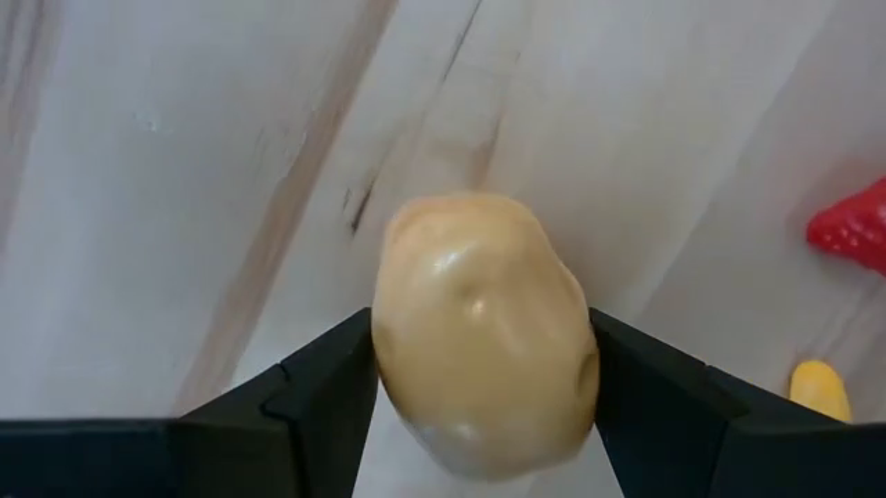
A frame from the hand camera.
Aligning the claw with the strawberry in the gripper frame takes 0.082 m right and 0.026 m up.
Distance from the fingertips to the tan ball: 0.029 m.
